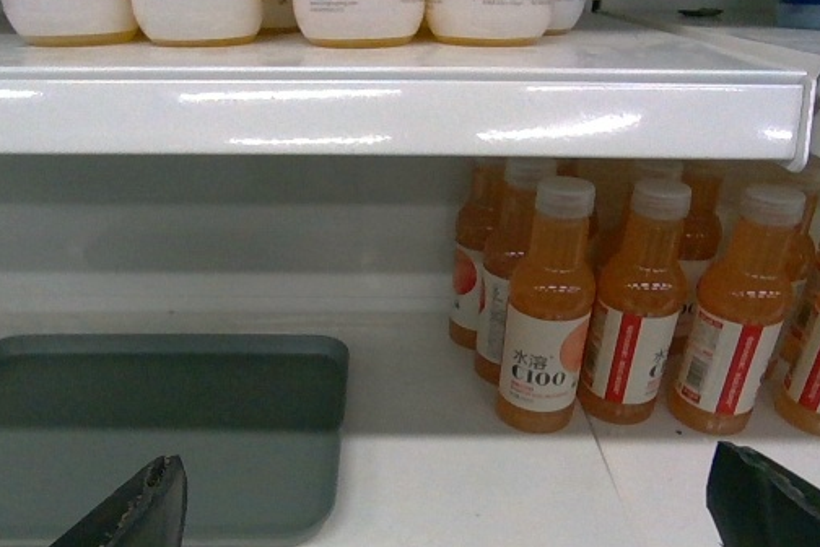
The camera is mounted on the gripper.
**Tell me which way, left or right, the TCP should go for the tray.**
left

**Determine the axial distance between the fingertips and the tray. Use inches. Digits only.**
12.6

